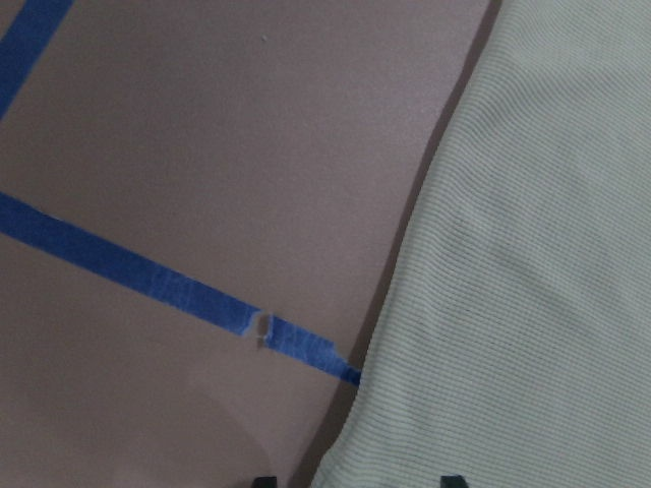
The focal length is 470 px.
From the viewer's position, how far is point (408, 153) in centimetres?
16.8

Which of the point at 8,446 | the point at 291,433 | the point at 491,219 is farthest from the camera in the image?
the point at 491,219

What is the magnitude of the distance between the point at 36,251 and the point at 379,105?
117 millimetres

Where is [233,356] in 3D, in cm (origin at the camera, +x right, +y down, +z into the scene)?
(-2.9, 3.4, 14.8)

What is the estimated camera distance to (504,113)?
0.181 metres

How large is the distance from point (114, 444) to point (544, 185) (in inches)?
6.92

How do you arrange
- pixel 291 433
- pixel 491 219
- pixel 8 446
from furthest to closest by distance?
pixel 491 219 > pixel 291 433 > pixel 8 446

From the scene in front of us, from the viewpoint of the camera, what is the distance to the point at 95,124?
0.449 ft

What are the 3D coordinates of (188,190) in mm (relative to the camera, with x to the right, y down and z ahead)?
(-42, -17, 145)

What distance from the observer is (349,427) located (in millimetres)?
157

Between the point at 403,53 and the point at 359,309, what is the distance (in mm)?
92

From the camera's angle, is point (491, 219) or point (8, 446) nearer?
point (8, 446)

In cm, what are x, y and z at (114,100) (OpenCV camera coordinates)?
(-6.2, -4.3, 13.9)

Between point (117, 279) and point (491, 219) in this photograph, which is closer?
point (117, 279)

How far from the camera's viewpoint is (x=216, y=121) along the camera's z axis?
147 mm

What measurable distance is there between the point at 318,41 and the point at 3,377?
139mm

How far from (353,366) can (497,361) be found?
5.8 cm

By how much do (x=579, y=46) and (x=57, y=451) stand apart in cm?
23.4

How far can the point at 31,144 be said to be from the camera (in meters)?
0.132

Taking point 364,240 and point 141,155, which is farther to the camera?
point 364,240

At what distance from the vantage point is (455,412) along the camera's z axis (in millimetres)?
171

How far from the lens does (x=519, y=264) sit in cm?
18.2

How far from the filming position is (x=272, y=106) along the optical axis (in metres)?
0.153
